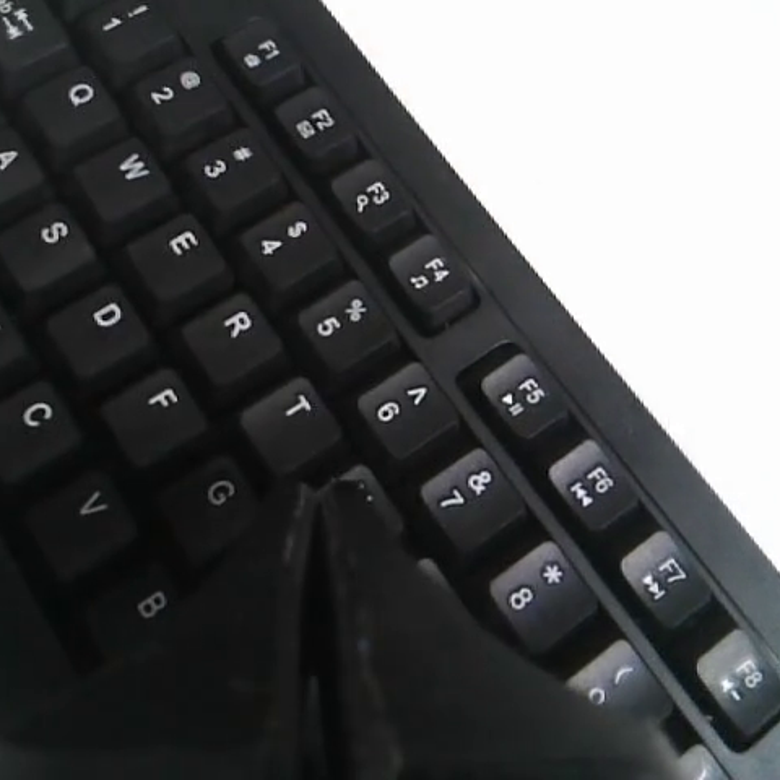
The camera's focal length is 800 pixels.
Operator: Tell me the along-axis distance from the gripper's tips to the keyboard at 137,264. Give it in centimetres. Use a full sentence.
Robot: Depth-wise, along the approach, the keyboard at 137,264 lies in front of the fingers by 4.4 cm.
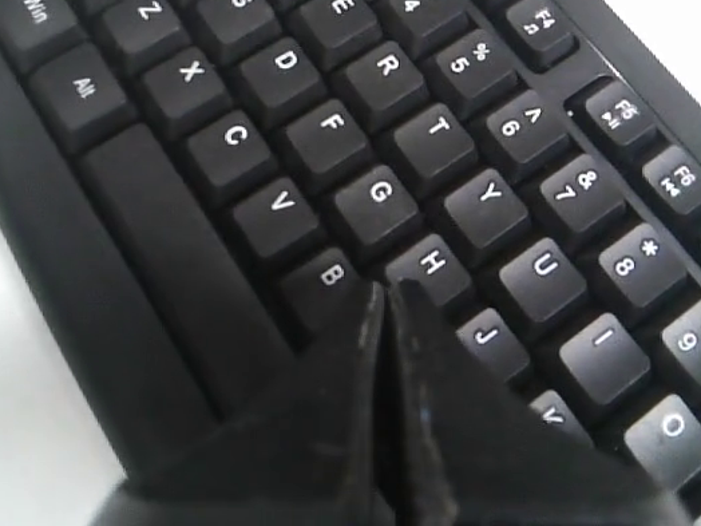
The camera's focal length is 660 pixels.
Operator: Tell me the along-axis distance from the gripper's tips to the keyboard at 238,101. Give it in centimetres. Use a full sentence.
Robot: Depth-wise, along the approach, the keyboard at 238,101 lies in front of the fingers by 4.8 cm.
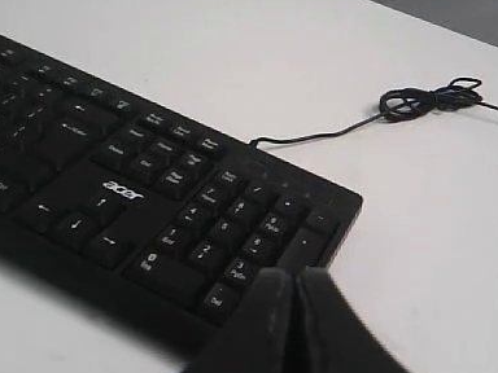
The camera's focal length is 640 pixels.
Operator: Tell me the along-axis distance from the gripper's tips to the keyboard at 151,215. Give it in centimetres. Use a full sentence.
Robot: Depth-wise, along the approach, the keyboard at 151,215 lies in front of the fingers by 19.9 cm.
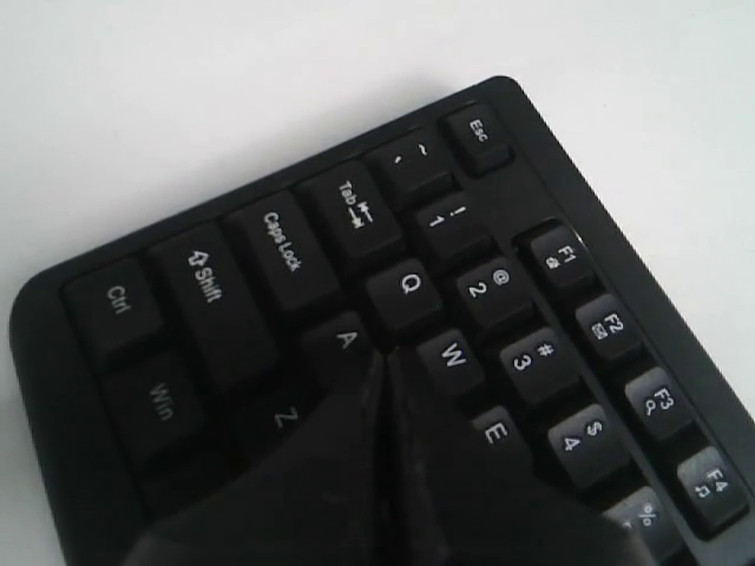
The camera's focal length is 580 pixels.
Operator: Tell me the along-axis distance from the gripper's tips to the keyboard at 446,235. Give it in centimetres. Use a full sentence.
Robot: Depth-wise, along the approach, the keyboard at 446,235 lies in front of the fingers by 3.1 cm.
